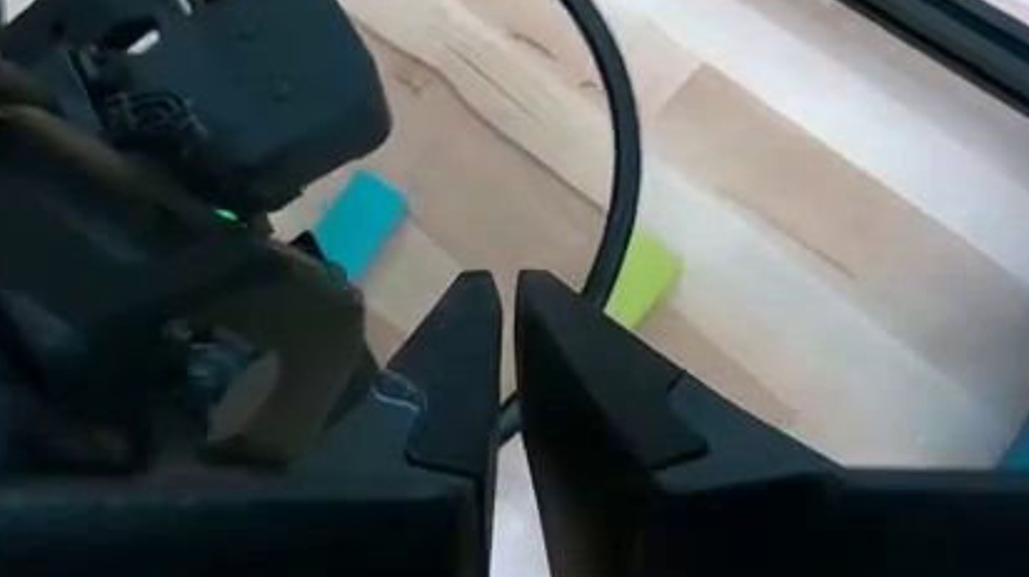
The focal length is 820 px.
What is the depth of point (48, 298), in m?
0.10
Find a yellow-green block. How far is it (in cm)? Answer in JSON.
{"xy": [650, 276], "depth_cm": 30.4}
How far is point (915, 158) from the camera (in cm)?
30.5
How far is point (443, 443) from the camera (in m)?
0.06
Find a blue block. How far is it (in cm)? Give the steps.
Pixel: (360, 221)
Endpoints: (332, 204), (383, 240)
Span in the image = √((383 - 332)² + (240 - 204)²) = 62 px
Real span ≈ 2.8 cm
Distance from the camera = focal length × real span / span in the image = 820 × 2.8 / 62 = 37.0 cm
